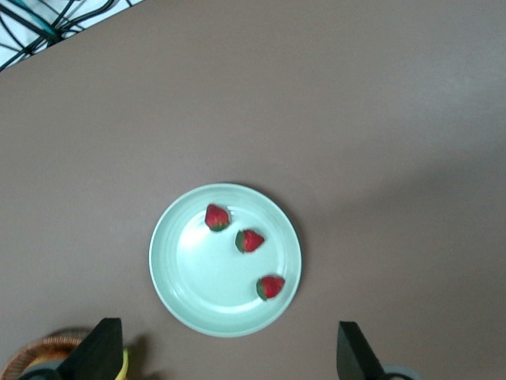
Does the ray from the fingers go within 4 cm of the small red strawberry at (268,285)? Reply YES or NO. NO
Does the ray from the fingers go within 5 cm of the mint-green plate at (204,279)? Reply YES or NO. NO
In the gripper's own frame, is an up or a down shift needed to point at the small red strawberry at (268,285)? down
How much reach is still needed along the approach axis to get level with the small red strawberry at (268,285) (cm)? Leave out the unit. 29.8
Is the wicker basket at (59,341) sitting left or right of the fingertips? left
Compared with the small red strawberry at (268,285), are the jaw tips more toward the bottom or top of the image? bottom
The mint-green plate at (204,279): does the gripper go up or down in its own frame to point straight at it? down
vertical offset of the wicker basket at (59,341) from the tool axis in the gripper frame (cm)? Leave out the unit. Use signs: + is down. 15.3
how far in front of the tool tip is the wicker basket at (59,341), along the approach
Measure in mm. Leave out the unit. 315
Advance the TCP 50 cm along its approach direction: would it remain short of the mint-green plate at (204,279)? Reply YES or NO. NO
